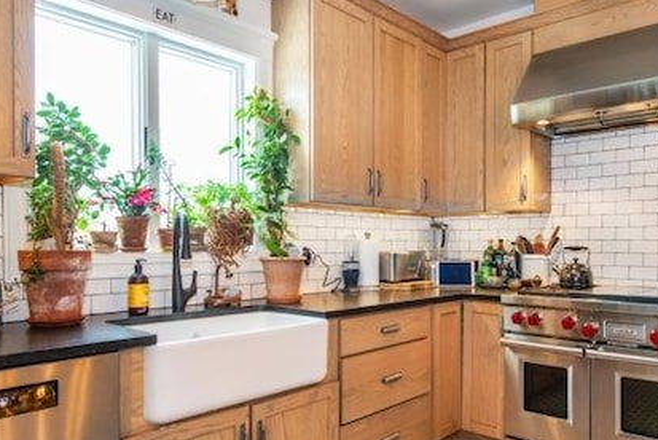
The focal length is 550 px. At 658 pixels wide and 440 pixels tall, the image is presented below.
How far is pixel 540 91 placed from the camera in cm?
289

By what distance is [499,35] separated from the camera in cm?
335

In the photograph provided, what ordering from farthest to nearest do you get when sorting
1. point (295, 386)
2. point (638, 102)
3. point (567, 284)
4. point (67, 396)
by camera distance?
point (567, 284) → point (638, 102) → point (295, 386) → point (67, 396)

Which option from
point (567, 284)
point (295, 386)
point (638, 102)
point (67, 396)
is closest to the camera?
point (67, 396)

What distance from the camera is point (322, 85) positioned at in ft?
9.50

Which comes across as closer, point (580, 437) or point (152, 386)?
point (152, 386)

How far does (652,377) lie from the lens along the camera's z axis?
226 cm

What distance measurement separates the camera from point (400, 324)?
2.65 m

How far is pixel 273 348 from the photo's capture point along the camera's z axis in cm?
204

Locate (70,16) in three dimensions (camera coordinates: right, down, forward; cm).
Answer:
(-104, -83, 242)

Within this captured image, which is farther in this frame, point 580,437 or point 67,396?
point 580,437

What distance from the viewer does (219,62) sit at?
9.67ft

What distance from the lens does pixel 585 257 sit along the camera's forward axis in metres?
3.20

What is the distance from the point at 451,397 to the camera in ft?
9.73

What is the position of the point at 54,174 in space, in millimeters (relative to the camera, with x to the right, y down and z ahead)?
(-926, -150, 1992)

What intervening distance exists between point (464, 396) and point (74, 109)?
238 centimetres

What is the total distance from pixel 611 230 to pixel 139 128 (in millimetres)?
2622

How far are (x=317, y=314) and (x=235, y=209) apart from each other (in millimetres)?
649

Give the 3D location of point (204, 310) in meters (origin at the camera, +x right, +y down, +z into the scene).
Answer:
(-0.53, 0.39, 2.41)

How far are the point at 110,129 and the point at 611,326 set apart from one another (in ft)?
7.97

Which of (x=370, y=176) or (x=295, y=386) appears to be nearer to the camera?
(x=295, y=386)

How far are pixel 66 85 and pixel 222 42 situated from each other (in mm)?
751

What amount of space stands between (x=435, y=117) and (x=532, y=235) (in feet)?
3.28
